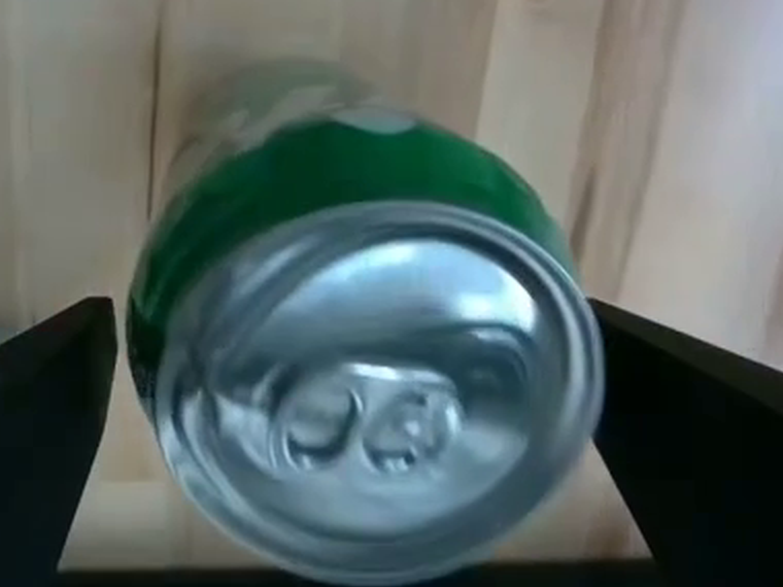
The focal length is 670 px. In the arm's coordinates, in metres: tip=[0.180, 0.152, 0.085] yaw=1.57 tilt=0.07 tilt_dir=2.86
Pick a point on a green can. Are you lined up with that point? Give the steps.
Green can: at (357, 351)
Where the gripper would land: (360, 336)
Gap right in the picture ≈ -0.004 m
Gap up in the picture ≈ 0.013 m (as if seen from straight overhead; perspective puts the point's pixel below the landing spot)
Picture right, in the arm's axes = (cos(yaw), sin(yaw)) = (cos(1.57), sin(1.57)) = (0.001, 1.000)
Picture up, in the arm's axes = (-sin(yaw), cos(yaw)) = (-1.000, 0.001)
Move = gap right · picture right + gap up · picture up = -0.004 · (0.001, 1.000) + 0.013 · (-1.000, 0.001) = (-0.013, -0.004) m
Target = tip + move = (0.180, 0.152) + (-0.013, -0.004) = (0.167, 0.148) m
Length of the move = √((-0.013)² + (-0.004)²) = 0.014 m
Lined up (within 0.02 m)? 0.014 < 0.02, so yes
